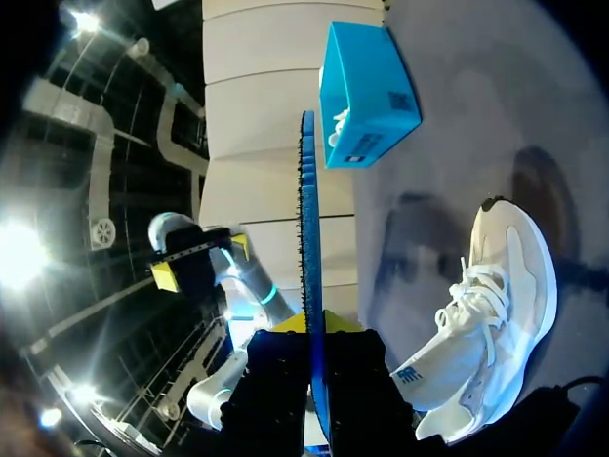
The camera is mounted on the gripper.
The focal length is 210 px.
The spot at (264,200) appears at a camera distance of 167 cm.
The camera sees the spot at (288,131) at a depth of 178 cm.
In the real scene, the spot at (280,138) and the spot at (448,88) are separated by 179 cm, point to point.
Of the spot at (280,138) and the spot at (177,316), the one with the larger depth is the spot at (177,316).
